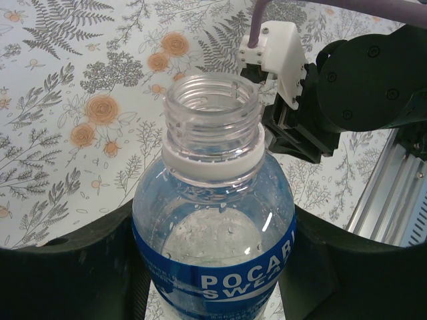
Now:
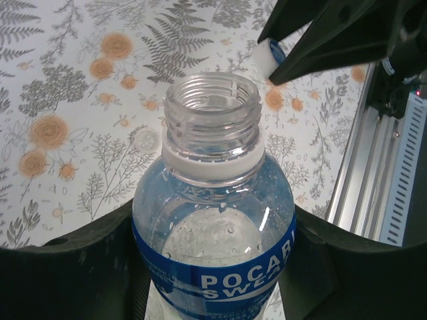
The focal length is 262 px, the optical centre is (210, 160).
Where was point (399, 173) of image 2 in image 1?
[417, 212]
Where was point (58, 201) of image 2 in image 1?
[98, 173]
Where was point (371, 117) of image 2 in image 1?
[397, 154]
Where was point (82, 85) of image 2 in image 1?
[138, 73]
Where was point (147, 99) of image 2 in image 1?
hidden
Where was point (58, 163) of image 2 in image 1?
[104, 139]
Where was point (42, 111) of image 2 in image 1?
[99, 90]
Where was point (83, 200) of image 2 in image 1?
[120, 177]
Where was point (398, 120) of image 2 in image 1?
[424, 162]
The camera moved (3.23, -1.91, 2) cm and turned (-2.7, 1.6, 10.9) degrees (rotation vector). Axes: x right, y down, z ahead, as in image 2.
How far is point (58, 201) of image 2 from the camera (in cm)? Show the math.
Same point in image 1: (98, 173)
Lens distortion: small
With the camera's turn undone = (98, 173) rotated by (2.7, -1.6, -10.9) degrees = (93, 183)
Parallax in x = 93 − 58 = 35 px
Pixels from centre = 93 − 210 = -117 px
Depth = (focal length × move right − pixels from centre × move ahead) ÷ parallax = (262 × 3.23 − (-117) × 2) ÷ 35 = (846.26 − (-234)) ÷ 35 = 1080.26 ÷ 35 = 30.9 cm
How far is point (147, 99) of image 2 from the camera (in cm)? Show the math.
Same point in image 1: hidden, so can't triangulate
Estimated depth ≈ 35.2 cm
